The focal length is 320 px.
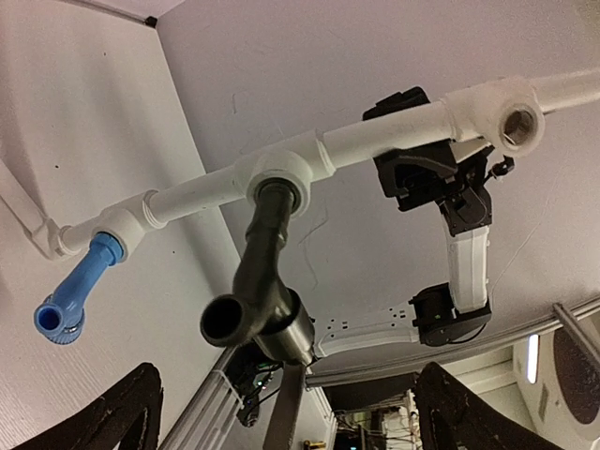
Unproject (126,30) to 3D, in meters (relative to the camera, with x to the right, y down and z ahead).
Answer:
(-0.342, -0.389, 0.516)

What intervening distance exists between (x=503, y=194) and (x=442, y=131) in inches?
21.16

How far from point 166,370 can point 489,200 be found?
1.632 feet

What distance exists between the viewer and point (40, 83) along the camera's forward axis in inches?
12.50

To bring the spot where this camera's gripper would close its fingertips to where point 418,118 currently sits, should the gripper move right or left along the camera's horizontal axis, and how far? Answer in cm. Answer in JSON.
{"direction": "right", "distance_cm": 7.8}

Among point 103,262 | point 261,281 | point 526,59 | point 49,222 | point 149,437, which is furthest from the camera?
point 526,59

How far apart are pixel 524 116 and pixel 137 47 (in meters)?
0.675

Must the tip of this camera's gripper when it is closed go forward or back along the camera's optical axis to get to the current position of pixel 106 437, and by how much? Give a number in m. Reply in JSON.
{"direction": "back", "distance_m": 0.038}

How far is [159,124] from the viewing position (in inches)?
22.53

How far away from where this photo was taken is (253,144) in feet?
2.253

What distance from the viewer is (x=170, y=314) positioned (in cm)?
46.4

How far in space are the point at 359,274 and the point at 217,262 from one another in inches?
12.61

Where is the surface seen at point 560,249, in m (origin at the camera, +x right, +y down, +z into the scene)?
(0.639, 0.072, 0.573)

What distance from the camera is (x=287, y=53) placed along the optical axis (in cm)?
61.4

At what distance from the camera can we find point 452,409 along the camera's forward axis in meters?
0.068

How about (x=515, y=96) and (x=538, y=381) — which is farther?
(x=538, y=381)

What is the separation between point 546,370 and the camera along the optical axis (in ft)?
9.949

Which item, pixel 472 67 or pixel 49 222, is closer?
pixel 49 222

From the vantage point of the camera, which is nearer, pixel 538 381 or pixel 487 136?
pixel 487 136

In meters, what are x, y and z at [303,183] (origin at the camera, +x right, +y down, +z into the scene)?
(0.007, -0.021, 0.187)

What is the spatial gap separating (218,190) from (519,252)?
69.9 centimetres

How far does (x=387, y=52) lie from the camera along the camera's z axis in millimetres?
567

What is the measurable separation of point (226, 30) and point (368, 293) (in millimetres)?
694

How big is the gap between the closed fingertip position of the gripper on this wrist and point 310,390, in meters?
0.874

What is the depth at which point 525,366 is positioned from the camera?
3.662m

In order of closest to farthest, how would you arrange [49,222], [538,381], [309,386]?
[49,222] → [309,386] → [538,381]

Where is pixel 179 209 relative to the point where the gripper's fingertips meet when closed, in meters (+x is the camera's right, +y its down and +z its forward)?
(-0.084, -0.059, 0.133)
